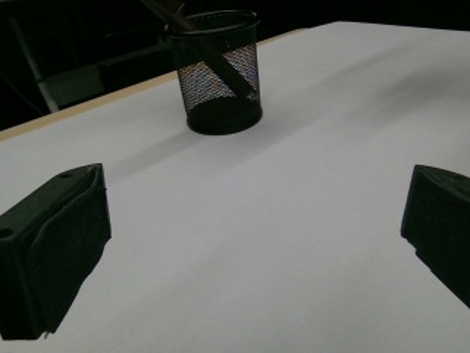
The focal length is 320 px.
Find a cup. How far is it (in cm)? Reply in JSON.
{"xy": [215, 49], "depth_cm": 28.0}
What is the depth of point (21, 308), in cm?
6.0
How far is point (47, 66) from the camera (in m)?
1.37
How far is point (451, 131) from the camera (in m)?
0.28
